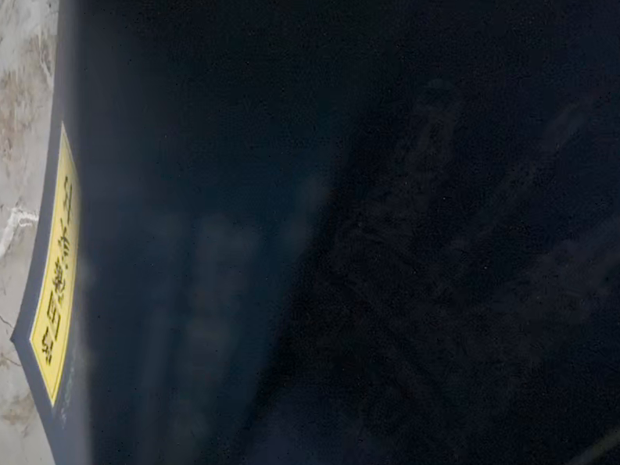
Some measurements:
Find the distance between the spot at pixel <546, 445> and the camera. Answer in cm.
8.7 centimeters
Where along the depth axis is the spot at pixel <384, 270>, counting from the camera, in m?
0.103 meters
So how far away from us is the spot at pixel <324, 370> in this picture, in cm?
11.1 centimeters
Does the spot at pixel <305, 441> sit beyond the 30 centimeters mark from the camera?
nope
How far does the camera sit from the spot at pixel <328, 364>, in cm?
11.0 centimeters
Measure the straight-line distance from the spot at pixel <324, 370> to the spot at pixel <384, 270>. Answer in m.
0.023 meters
